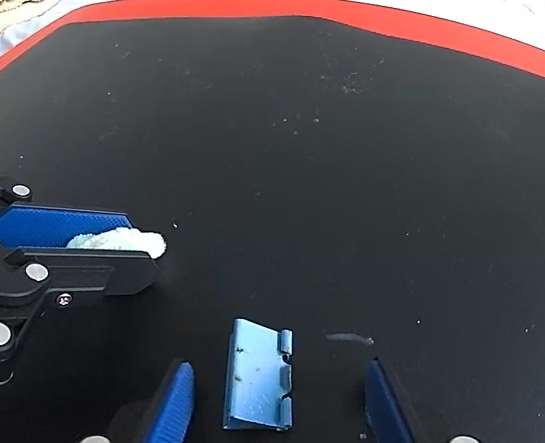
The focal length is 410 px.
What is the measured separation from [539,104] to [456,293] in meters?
0.185

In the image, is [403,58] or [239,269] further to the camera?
[403,58]

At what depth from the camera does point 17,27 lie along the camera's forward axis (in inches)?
22.44

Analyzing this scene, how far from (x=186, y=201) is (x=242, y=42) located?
172 mm

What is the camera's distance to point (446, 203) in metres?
0.170

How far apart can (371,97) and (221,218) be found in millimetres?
123

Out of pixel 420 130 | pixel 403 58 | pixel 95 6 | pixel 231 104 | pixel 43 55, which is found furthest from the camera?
pixel 95 6

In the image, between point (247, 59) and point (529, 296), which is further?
point (247, 59)

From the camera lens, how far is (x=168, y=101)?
23.7 centimetres

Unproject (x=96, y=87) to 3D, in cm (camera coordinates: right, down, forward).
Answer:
(-12.4, -9.8, 26.3)

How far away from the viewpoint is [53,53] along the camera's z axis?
0.330m

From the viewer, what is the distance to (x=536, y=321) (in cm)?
12.9

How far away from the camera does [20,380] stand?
0.123 meters

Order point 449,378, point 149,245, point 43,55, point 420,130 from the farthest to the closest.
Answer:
point 43,55 → point 420,130 → point 149,245 → point 449,378

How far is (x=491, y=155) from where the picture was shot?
19.4cm

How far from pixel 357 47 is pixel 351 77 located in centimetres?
5.0

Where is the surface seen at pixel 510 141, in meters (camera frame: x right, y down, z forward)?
(0.134, -0.049, 0.202)

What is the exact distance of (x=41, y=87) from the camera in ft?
0.914

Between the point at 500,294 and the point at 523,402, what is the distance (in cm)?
4.4

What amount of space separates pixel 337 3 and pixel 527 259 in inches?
12.09

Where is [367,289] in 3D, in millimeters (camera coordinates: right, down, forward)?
(34, 24, 143)

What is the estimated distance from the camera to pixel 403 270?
0.486 feet
